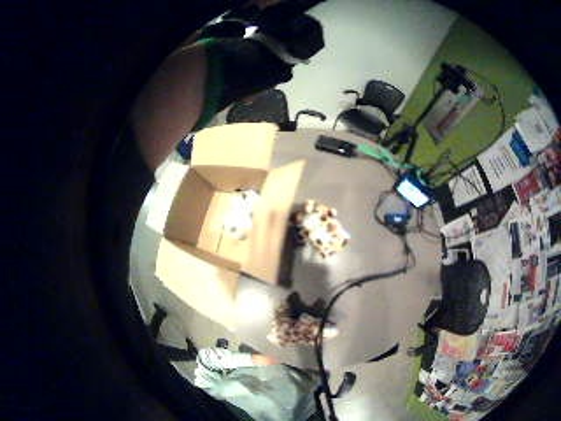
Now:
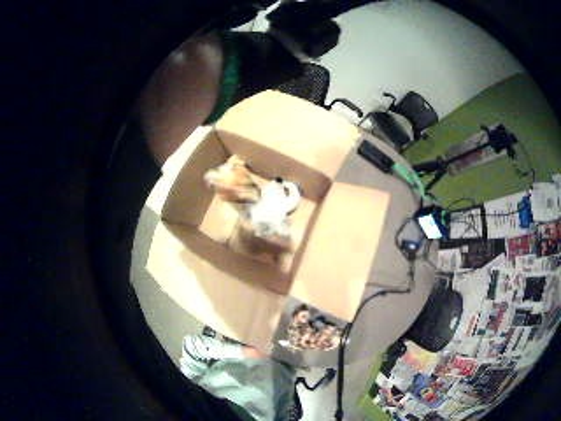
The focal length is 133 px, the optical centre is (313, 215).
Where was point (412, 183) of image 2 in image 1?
[381, 157]
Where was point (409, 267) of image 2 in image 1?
[402, 243]
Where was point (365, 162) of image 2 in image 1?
[327, 154]
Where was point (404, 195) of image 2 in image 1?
[376, 172]
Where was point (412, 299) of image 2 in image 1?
[419, 278]
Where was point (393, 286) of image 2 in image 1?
[390, 269]
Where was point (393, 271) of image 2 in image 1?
[384, 251]
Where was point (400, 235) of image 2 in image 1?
[379, 211]
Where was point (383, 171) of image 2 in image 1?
[346, 156]
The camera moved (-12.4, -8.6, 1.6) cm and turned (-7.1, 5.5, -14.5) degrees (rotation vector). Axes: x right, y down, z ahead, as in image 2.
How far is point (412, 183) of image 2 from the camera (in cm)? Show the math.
In image 1: (381, 157)
Lens distortion: too large to triangulate
Depth by eye ≈ 46.8 cm
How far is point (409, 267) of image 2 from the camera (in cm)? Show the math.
In image 1: (402, 243)
Lens distortion: too large to triangulate
Depth by eye ≈ 40.4 cm
